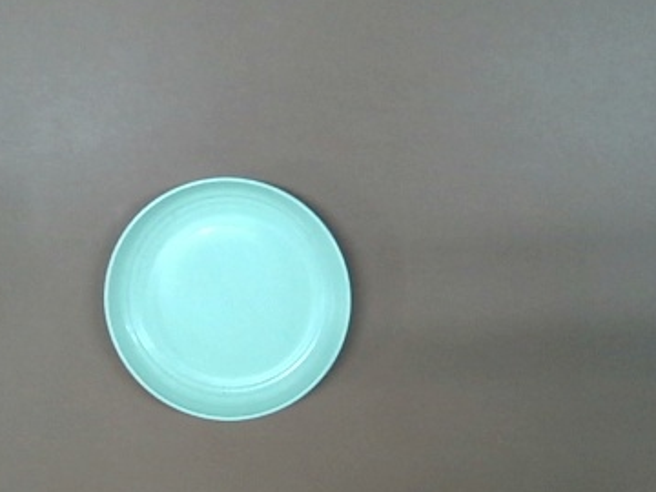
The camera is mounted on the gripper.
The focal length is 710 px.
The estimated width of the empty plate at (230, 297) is 7.9 inches.
